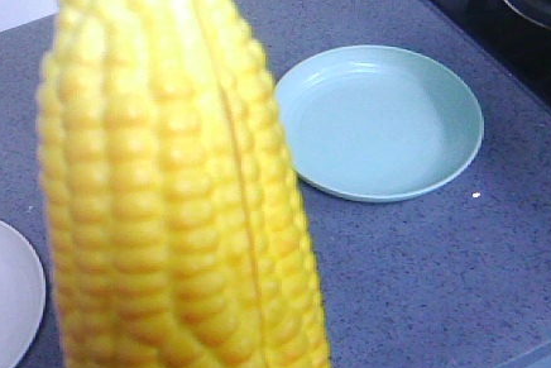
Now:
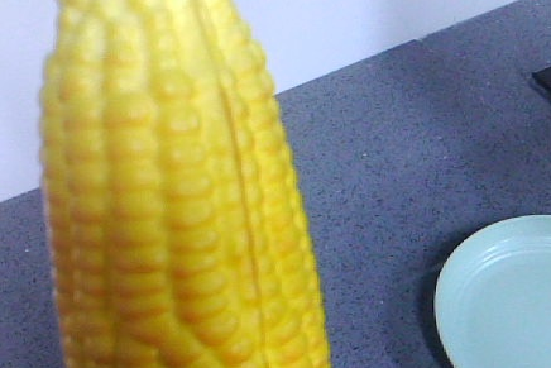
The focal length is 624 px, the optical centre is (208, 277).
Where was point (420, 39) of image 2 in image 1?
out of view
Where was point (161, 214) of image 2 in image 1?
moved
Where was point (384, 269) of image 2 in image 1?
hidden
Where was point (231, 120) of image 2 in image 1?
moved
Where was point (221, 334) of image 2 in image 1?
moved
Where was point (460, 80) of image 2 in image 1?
out of view
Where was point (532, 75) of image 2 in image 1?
out of view
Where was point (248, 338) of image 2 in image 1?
moved
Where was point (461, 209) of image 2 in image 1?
[305, 44]
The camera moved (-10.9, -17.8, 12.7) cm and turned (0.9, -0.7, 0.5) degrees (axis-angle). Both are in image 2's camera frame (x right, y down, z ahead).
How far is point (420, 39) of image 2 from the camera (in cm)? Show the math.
In image 1: out of view, so can't triangulate
Depth ≈ 66.6 cm
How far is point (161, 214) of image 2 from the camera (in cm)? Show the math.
In image 1: it moved, so can't triangulate
Depth ≈ 8.5 cm
